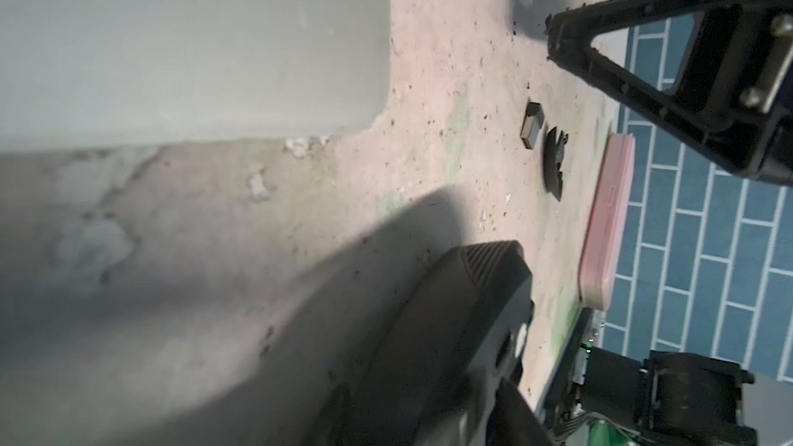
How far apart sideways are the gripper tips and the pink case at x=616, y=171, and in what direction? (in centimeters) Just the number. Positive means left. -22.6
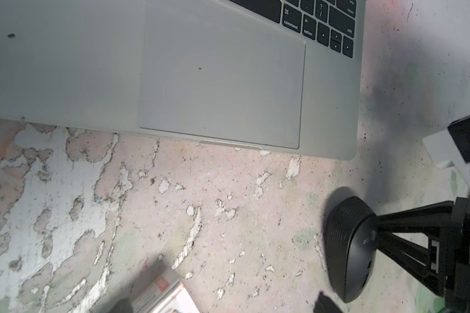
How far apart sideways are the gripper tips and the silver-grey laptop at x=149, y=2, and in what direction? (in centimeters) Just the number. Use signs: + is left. 4.1
